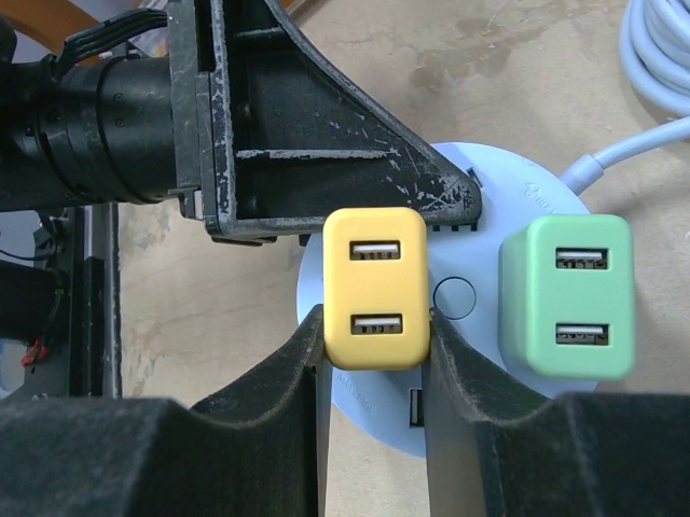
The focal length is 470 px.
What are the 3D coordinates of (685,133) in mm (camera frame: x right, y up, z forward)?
(117, 43, 152)

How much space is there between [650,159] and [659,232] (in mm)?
31

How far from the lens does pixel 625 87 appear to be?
0.19 meters

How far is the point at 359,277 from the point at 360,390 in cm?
5.6

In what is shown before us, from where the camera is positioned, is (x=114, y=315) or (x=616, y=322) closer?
(x=616, y=322)

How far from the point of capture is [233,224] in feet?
0.47

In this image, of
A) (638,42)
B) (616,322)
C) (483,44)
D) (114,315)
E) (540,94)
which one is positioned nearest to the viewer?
(616,322)

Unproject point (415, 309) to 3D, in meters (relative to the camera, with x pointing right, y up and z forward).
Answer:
(0.017, -0.012, 0.113)

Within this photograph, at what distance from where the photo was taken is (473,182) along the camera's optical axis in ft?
0.49

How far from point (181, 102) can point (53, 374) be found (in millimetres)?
333

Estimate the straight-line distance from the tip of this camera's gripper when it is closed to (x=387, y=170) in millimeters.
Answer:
46

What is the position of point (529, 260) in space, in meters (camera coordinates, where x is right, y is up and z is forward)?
(0.046, 0.000, 0.112)

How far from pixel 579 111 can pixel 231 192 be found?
0.518 feet

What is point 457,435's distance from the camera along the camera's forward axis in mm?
69

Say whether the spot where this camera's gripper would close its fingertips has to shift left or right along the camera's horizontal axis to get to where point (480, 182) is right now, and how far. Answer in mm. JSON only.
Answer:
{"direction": "right", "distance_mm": 35}

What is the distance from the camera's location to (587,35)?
210 mm

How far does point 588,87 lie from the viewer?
0.665 feet

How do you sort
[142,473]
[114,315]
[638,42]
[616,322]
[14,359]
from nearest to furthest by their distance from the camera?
[142,473] < [616,322] < [638,42] < [114,315] < [14,359]

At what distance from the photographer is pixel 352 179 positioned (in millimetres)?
154

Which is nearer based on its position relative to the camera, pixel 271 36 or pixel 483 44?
pixel 271 36

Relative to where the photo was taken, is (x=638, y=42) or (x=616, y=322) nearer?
(x=616, y=322)

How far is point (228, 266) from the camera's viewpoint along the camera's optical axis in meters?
0.32

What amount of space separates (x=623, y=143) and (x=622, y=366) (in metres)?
0.10

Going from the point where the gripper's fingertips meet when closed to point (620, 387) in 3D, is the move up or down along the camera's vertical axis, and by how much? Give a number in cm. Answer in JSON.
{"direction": "down", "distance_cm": 3.0}

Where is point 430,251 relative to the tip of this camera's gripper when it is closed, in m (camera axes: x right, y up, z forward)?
(0.018, 0.020, 0.006)

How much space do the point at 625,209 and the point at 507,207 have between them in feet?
0.21

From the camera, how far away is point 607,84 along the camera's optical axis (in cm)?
19.8
